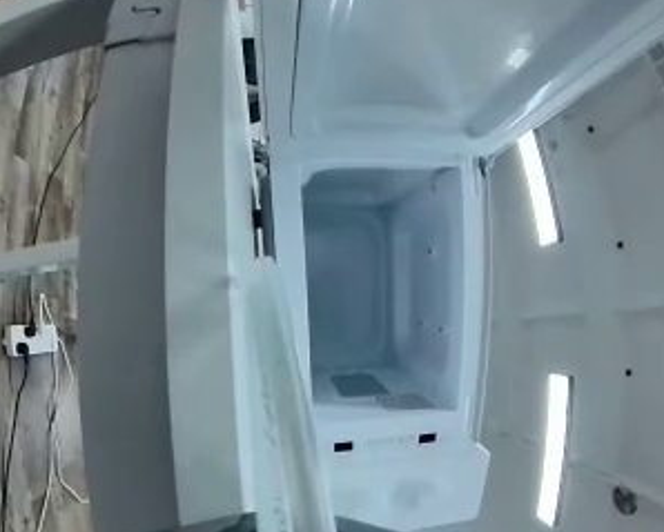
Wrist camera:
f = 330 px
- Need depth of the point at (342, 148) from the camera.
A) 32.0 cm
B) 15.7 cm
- A)
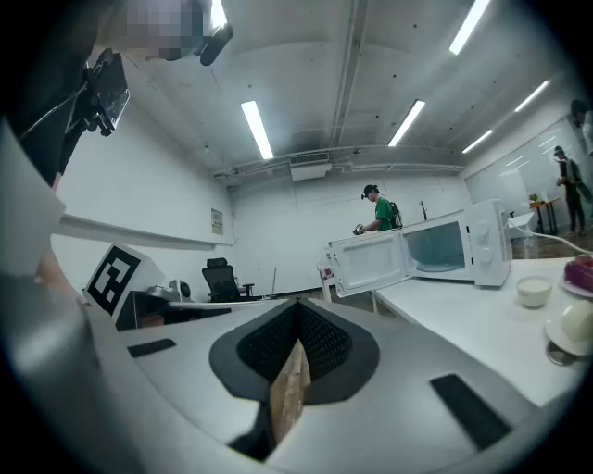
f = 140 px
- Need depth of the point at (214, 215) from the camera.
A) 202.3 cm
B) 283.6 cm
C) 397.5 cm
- B)
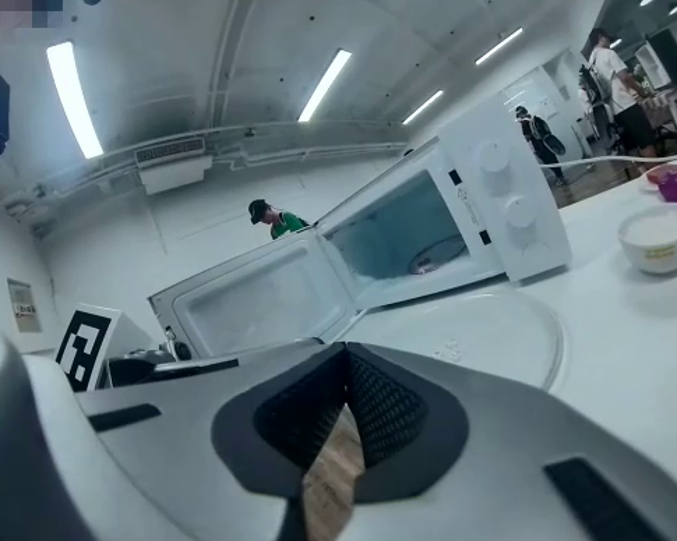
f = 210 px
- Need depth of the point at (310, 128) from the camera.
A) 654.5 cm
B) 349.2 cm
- B)
